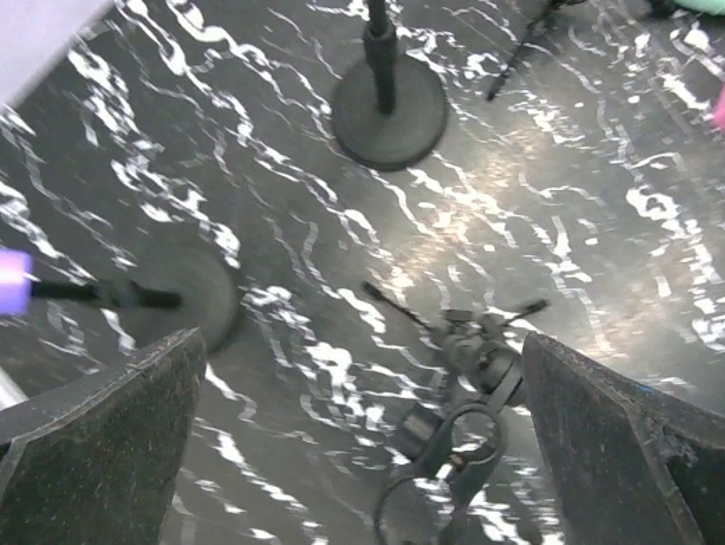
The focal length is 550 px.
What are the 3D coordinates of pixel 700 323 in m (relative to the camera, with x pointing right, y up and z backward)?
(0.295, -0.045, -0.464)

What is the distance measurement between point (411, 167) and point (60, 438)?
0.449 m

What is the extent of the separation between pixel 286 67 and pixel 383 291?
237 mm

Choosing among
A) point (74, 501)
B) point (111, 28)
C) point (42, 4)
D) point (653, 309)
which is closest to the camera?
point (74, 501)

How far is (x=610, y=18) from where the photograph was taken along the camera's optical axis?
498mm

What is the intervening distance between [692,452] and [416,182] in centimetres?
44.3

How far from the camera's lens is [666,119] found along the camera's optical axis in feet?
1.587

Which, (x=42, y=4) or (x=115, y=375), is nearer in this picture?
(x=115, y=375)

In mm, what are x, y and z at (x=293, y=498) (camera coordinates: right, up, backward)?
(-62, -203, -486)

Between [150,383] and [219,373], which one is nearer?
[150,383]

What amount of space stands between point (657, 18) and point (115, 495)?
1.888 feet

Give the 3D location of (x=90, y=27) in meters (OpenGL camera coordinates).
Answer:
(-0.276, 0.249, -0.553)

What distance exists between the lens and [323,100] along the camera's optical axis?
519 millimetres

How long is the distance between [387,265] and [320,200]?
0.088m

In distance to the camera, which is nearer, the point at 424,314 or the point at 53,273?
the point at 424,314

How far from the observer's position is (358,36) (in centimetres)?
52.1

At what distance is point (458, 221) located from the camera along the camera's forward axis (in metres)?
0.495

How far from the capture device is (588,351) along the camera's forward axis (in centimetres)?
47.2

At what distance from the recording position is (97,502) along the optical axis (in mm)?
92

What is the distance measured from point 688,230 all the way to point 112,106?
55.5 centimetres

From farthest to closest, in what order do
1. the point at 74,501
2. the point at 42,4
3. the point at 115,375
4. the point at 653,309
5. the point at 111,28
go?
the point at 111,28 > the point at 42,4 > the point at 653,309 > the point at 115,375 > the point at 74,501

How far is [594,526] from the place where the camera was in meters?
0.102

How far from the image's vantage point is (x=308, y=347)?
0.498 metres
